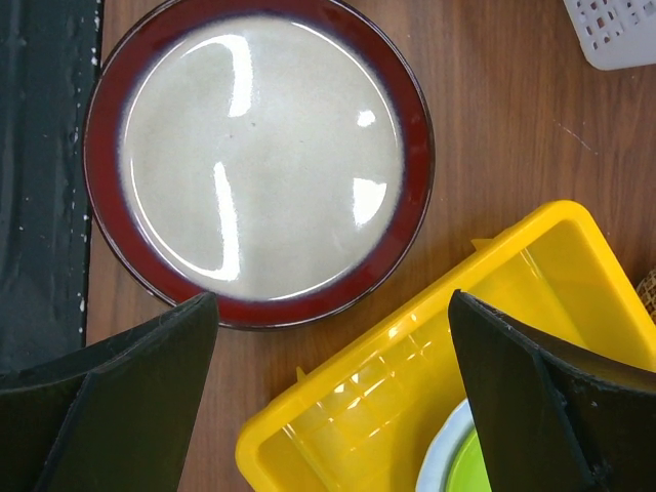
Left or right: which direction should I push the dark red-rimmed bowl at (176, 17) to widen its gap from the photo's centre line? Answer in JSON.
Answer: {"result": "left"}
In a horizontally flipped, selfie-style version of this photo, is the dark red-rimmed bowl at (176, 17) on the right or left? Answer in JSON.
Answer: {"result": "right"}
